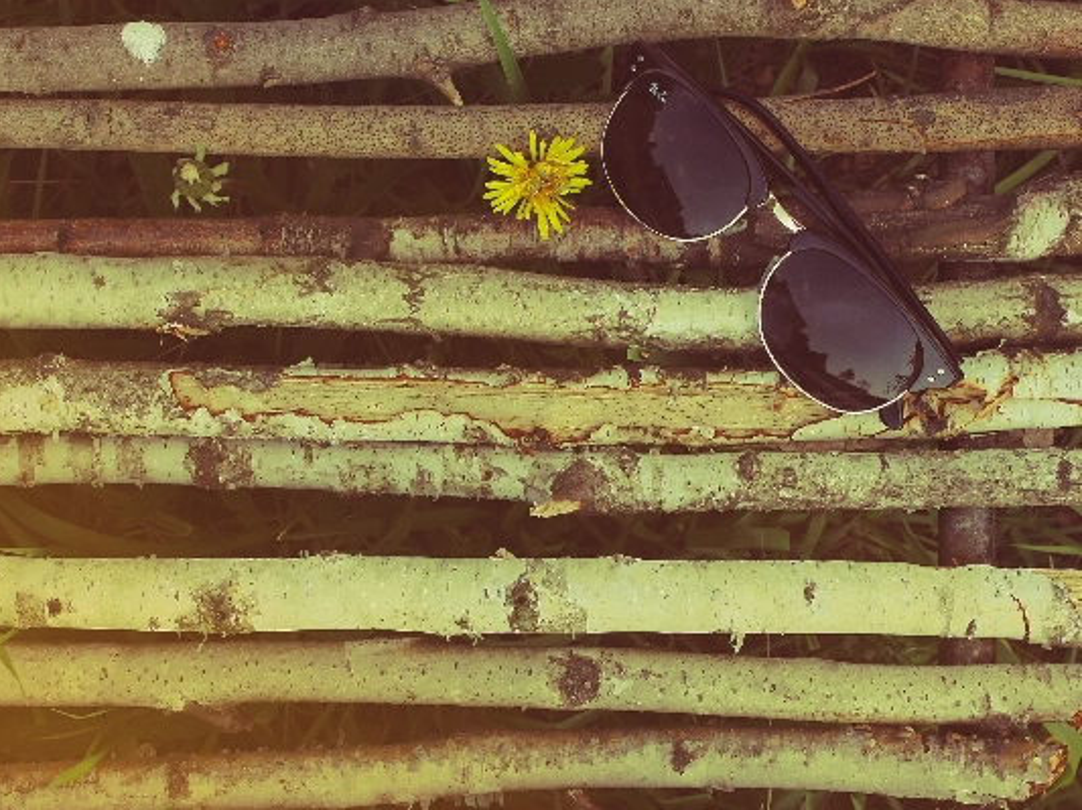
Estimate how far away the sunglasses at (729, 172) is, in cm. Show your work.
Endpoints: (637, 48), (956, 383)
Actual size ≈ 13.9 cm
Size in the image = √((956 − 637)² + (383 − 48)²) = 463 px
Focal length ≈ 2010 px
Distance = focal length × actual size ÷ size in the image = 2010 × 13.9 ÷ 463 = 60.3 cm
